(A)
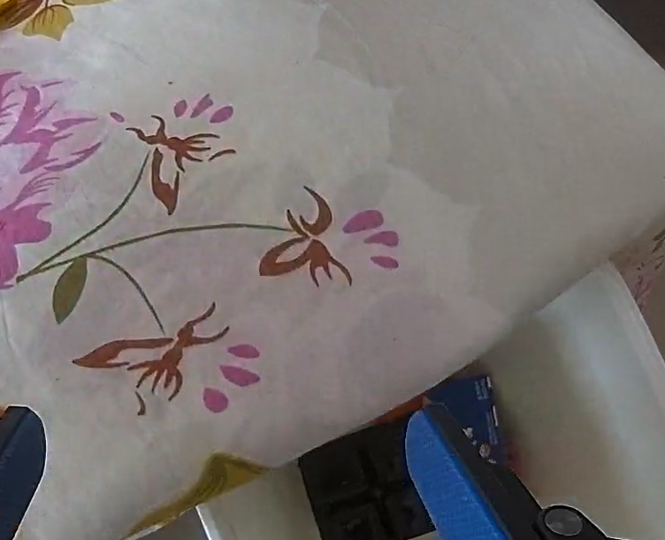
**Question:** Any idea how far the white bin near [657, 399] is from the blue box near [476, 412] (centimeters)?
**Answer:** 19.6 cm

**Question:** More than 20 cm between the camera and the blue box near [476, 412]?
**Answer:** Yep

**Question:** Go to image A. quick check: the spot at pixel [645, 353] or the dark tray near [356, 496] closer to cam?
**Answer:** The spot at pixel [645, 353]

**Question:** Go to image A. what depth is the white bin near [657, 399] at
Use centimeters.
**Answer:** 23.0 cm

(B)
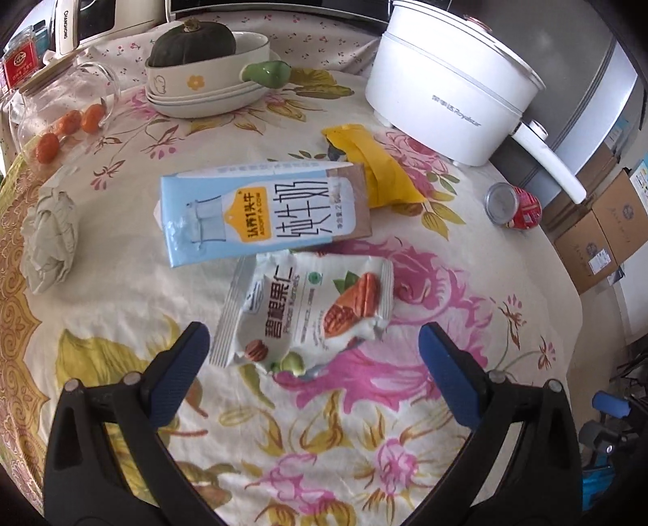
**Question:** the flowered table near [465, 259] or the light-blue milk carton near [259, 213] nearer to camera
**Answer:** The light-blue milk carton

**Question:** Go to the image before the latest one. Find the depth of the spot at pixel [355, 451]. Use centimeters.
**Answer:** 43.4 cm

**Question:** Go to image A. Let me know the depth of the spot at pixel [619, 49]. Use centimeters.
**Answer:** 23.2 cm

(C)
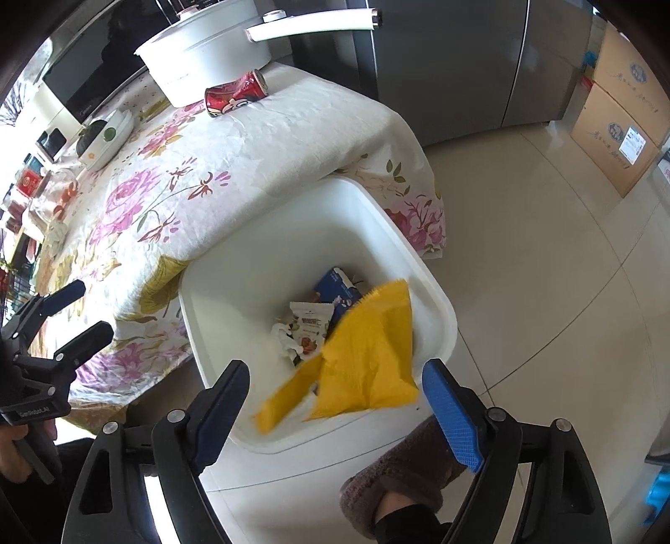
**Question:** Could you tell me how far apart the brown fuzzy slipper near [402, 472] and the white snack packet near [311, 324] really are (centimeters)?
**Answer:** 27.8 cm

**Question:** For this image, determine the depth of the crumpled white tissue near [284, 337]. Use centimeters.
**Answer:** 40.7 cm

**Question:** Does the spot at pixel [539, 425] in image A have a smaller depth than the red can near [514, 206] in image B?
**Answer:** Nope

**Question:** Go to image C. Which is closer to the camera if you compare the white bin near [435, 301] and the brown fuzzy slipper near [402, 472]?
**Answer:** The white bin

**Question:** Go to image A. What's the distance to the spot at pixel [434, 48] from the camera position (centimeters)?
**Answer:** 22.9 cm

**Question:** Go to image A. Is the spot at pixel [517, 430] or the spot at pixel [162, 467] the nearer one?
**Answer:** The spot at pixel [162, 467]

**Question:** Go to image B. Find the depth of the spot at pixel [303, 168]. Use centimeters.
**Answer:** 13.2 cm

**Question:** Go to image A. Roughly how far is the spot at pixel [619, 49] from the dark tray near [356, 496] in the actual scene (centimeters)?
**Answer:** 36.8 cm

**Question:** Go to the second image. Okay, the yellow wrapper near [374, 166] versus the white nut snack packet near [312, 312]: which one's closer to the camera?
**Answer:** The white nut snack packet

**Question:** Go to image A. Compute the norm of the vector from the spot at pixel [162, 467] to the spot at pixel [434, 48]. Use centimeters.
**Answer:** 20.5 cm

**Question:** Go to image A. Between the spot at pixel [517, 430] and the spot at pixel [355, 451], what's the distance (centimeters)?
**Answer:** 13.4 cm

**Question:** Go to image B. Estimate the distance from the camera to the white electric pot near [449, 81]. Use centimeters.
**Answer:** 18.5 cm

